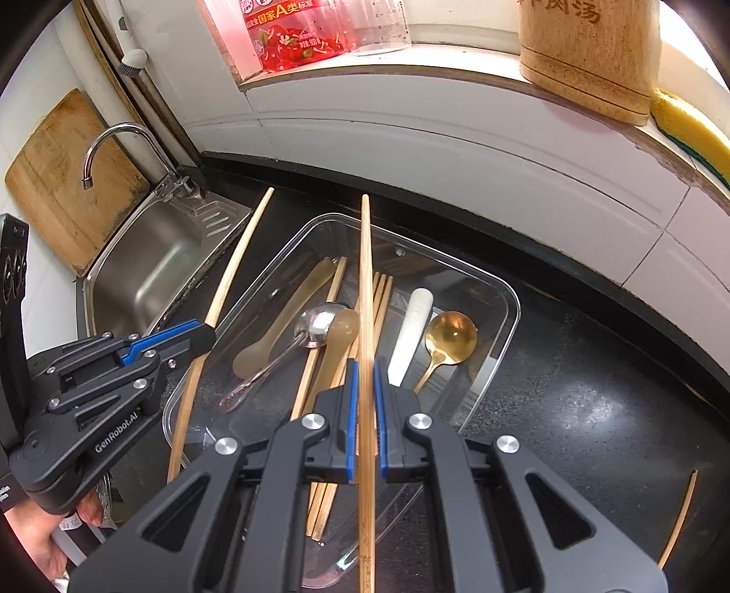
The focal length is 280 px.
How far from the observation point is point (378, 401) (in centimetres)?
9.3

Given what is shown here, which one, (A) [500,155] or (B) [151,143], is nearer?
(A) [500,155]

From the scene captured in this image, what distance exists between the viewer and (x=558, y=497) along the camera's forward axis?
4.4 cm

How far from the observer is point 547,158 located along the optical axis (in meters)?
0.14

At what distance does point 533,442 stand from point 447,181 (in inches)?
8.96

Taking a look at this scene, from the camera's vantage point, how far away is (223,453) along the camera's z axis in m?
0.06

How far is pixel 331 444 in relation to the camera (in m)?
0.07

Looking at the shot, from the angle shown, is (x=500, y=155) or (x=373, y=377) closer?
(x=373, y=377)

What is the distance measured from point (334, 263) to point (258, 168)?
0.809 feet

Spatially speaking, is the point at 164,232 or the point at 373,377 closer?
the point at 373,377

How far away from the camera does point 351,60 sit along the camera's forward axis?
17.4 cm

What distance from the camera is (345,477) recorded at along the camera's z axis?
65 mm

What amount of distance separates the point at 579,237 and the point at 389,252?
16.5 cm

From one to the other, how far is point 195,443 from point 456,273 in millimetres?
282

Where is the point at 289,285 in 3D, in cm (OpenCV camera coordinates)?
(-7.3, -1.3, 26.0)

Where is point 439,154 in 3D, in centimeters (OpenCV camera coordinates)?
(6.0, -11.8, 20.2)

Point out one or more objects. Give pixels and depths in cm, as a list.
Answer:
- black bench (570, 411): 16.9 cm

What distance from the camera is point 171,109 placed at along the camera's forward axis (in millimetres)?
397
